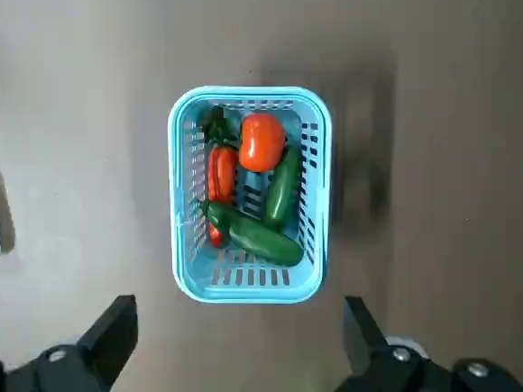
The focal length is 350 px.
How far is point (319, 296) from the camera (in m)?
0.618
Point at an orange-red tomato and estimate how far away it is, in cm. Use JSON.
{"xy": [261, 142], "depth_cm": 50.0}
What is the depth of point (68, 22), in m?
0.540
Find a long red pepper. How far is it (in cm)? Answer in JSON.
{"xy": [222, 175], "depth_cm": 54.1}
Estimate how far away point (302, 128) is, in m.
0.543
